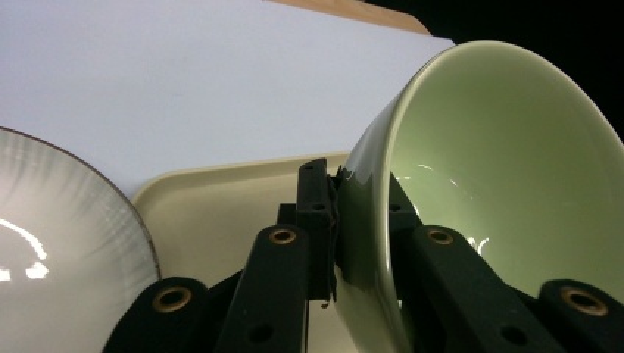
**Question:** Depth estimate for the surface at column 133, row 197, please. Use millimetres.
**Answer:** 174 mm

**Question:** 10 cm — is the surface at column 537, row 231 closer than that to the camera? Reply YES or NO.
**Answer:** NO

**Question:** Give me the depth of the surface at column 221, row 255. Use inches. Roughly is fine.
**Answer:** 7 in

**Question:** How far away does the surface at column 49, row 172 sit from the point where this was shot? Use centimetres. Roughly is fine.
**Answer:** 15 cm

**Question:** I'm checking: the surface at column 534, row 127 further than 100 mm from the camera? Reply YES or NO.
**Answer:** YES

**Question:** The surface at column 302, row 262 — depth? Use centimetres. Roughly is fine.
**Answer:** 6 cm

